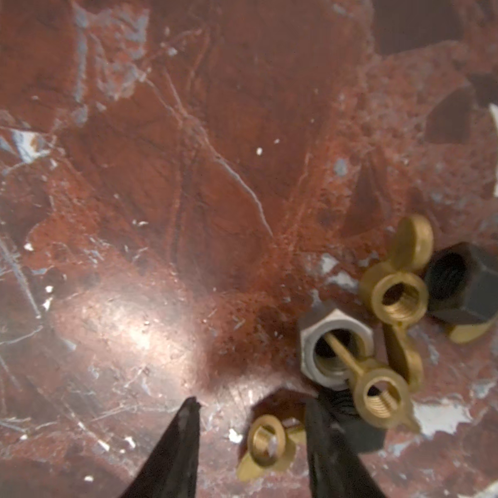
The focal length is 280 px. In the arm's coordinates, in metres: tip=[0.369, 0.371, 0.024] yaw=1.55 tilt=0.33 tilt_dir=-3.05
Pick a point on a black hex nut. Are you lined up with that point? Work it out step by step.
Black hex nut: at (468, 279)
Going straight down, the gripper lands at: (254, 388)
Gap right in the image ≈ 0.059 m
Gap up in the image ≈ 0.046 m
Image right, in the arm's axes = (cos(yaw), sin(yaw)) = (cos(1.55), sin(1.55)) = (0.021, 1.000)
Image up, in the arm's axes = (-sin(yaw), cos(yaw)) = (-1.000, 0.021)
Move = gap right · image right + gap up · image up = 0.059 · (0.021, 1.000) + 0.046 · (-1.000, 0.021) = (-0.045, 0.060) m
Goal = tip + move = (0.369, 0.371) + (-0.045, 0.060) = (0.324, 0.431) m
Distance to move = √((-0.045)² + 0.060²) = 0.075 m
Lined up (within 0.02 m)? 0.075 ≥ 0.02, so no
